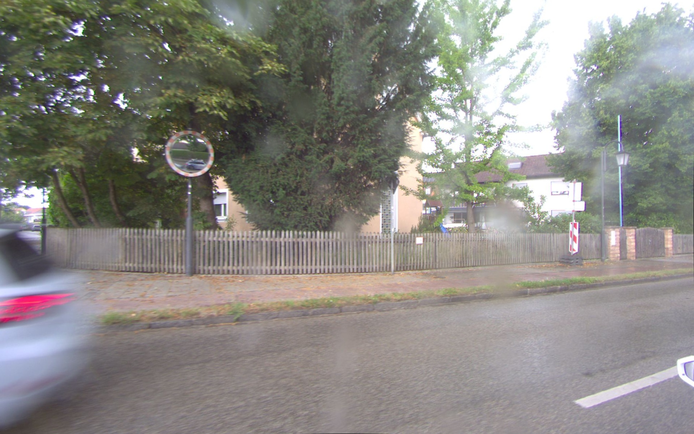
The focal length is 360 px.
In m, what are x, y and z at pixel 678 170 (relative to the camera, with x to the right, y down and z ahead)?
(16.35, -2.32, 17.69)

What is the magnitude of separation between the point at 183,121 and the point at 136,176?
2.90 meters

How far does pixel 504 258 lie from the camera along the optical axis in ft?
38.4

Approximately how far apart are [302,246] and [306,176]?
1609 millimetres

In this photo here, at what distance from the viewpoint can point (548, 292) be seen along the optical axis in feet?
25.5

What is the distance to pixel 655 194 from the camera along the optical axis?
57.9ft

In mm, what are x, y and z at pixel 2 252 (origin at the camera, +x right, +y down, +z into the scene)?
(-2197, 203, 2252)

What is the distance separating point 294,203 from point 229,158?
71.2 inches

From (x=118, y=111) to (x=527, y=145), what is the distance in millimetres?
10659

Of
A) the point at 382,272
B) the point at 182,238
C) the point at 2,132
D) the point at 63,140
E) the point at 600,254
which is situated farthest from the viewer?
the point at 600,254

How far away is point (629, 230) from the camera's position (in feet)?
52.7

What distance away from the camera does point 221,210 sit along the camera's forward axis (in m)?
18.1

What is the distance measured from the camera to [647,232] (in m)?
17.3

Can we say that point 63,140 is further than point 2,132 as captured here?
Yes

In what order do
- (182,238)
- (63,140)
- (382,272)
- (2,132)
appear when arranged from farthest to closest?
(382,272) → (182,238) → (63,140) → (2,132)

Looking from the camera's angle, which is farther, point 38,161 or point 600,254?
point 600,254

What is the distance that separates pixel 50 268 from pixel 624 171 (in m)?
24.3

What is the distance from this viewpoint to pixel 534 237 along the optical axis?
12454mm

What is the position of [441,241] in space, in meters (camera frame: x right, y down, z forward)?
(2.63, 0.59, 10.22)

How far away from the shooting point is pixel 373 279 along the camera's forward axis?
8.04m

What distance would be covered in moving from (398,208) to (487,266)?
31.8ft

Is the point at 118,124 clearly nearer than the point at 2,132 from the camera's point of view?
No

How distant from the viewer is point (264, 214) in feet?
28.0
